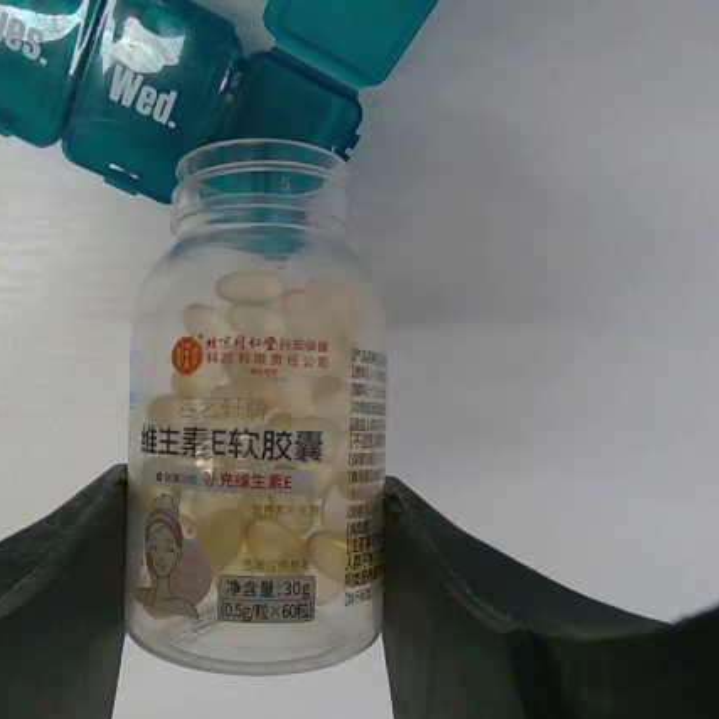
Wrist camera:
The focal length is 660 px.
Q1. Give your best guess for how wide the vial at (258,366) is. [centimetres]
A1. Approximately 5cm.

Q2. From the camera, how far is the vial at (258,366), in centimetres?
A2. Approximately 11cm.

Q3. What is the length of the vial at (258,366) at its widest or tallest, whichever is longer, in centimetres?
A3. Approximately 9cm.

